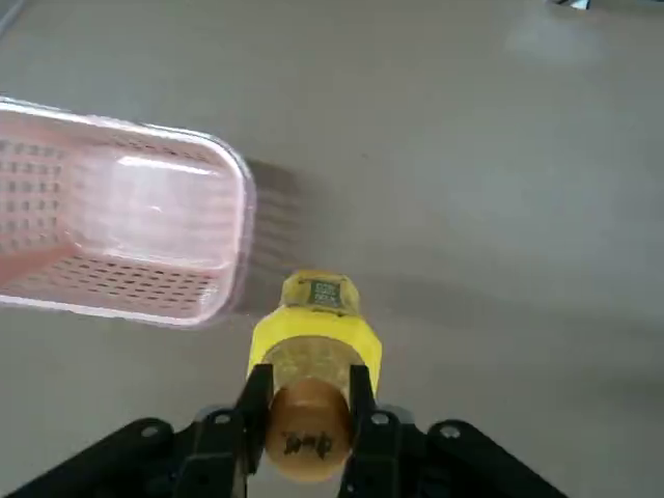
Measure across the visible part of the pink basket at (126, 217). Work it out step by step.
True size ≈ 19.6 cm
Edges: (105, 316), (130, 123)
Size in the image = √((130 - 105)² + (316 - 123)²) = 195 px
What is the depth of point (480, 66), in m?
0.569
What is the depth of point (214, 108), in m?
0.548
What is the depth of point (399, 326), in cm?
62.2
